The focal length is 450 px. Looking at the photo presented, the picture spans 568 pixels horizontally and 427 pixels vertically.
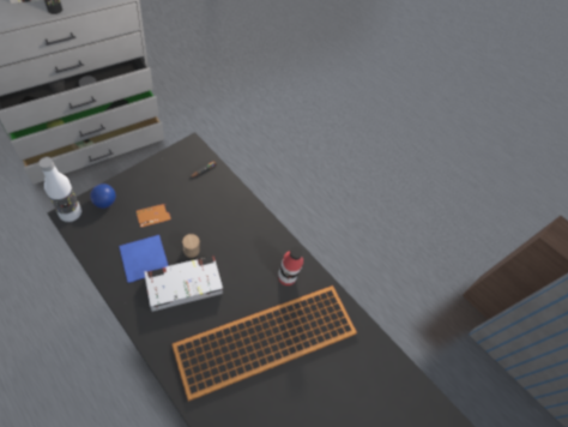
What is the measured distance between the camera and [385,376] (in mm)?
1115

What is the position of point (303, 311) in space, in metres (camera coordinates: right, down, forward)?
(0.048, 0.245, 1.149)

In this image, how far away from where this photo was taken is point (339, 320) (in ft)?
3.777

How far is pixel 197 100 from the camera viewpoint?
2.554 meters

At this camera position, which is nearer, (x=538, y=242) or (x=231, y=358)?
(x=231, y=358)

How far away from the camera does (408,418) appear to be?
1.075 m

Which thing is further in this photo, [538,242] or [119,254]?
[538,242]

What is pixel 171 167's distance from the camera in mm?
1327

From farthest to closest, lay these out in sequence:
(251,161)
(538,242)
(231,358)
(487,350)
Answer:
1. (251,161)
2. (487,350)
3. (538,242)
4. (231,358)

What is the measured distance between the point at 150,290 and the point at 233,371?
275 millimetres

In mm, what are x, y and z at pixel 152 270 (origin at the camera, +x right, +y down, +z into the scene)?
(-332, 144, 1114)

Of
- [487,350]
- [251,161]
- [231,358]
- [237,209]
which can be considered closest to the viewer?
[231,358]

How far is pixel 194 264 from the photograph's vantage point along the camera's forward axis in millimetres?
1140

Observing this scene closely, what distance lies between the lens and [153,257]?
1.169 meters

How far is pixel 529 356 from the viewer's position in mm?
1861

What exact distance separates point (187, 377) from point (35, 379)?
40.74 inches

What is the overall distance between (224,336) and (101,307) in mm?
1015

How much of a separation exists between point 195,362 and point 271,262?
0.327 m

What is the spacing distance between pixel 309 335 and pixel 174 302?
34.2 cm

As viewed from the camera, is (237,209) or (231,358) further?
(237,209)

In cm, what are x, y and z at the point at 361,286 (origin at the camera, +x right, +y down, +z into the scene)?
(35.1, 33.1, 211.1)

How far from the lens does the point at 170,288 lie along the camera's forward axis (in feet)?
3.602

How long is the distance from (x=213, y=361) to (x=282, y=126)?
1.722m
